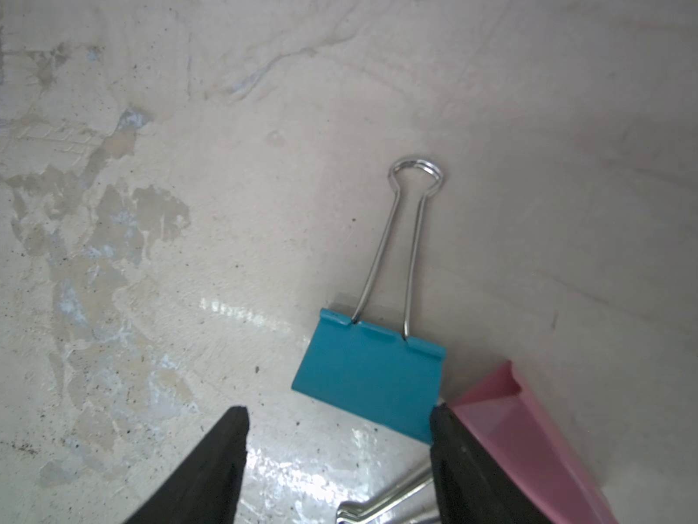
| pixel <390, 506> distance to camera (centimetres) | 12.1 |
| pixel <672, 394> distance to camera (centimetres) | 10.3 |
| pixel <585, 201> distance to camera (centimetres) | 10.9 |
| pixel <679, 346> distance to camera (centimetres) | 10.3 |
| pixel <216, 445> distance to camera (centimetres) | 7.5 |
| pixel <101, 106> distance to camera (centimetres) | 15.8 |
